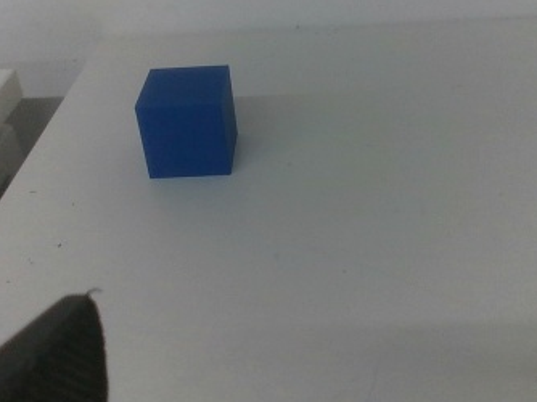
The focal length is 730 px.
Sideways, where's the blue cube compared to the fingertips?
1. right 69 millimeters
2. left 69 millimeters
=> 2.
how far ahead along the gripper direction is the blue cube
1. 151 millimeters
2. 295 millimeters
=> 2.
